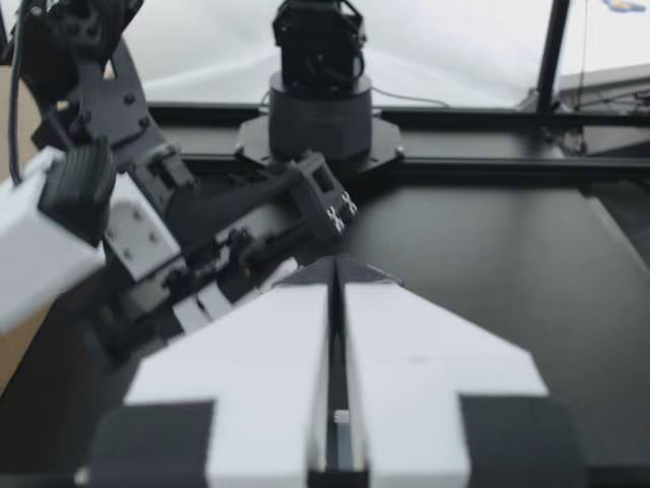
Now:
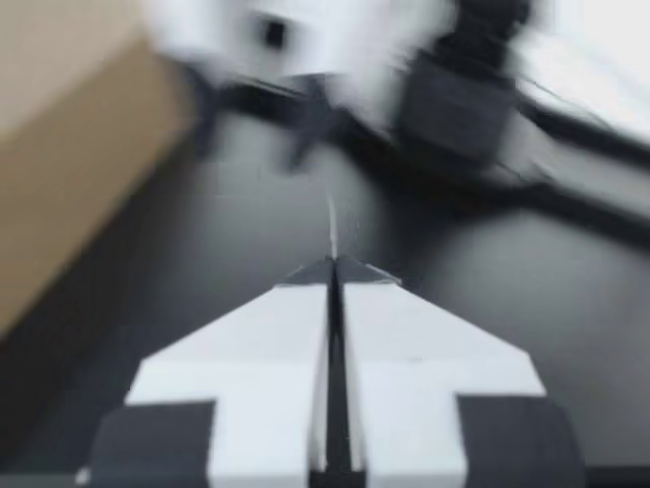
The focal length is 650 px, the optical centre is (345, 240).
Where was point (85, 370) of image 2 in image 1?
[79, 387]
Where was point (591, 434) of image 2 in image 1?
[473, 317]
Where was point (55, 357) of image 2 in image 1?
[53, 386]
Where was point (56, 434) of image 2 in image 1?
[71, 432]
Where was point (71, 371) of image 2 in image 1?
[69, 391]
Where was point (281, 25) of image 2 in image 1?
[158, 109]
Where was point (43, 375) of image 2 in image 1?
[48, 400]
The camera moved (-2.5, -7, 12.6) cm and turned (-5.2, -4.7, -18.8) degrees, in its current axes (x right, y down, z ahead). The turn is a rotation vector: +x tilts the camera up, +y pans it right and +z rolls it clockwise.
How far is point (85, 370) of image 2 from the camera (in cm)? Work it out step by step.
In image 1: (79, 387)
Lens distortion: small
Corrected for the turn = (79, 387) rotated by (5.2, 4.7, 18.8) degrees = (119, 243)
Shift in y = 243 - 370 = -127 px
Pixels from centre = 243 - 240 = 3 px
Depth = (focal length * move down - pixels from centre * move ahead) / shift = (650 * (-7) - 3 * 12.6) / (-127) = (-4550 - 37.8) / (-127) = -4587.8 / (-127) = 36.1 cm
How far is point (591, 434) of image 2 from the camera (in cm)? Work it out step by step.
In image 1: (473, 317)
Lens distortion: small
Corrected for the turn = (473, 317) rotated by (5.2, 4.7, 18.8) degrees = (504, 306)
Shift in y = 306 - 434 = -128 px
Pixels from centre = 306 - 240 = 66 px
Depth = (focal length * move down - pixels from centre * move ahead) / shift = (650 * (-7) - 66 * 12.6) / (-128) = (-4550 - 831.6) / (-128) = -5381.6 / (-128) = 42.0 cm
